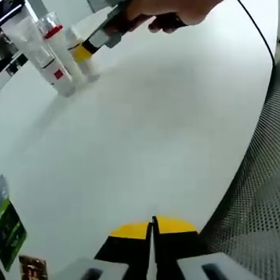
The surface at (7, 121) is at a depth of 0.38 m.
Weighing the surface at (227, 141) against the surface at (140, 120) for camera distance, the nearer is the surface at (227, 141).
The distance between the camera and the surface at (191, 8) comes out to 0.13 m.
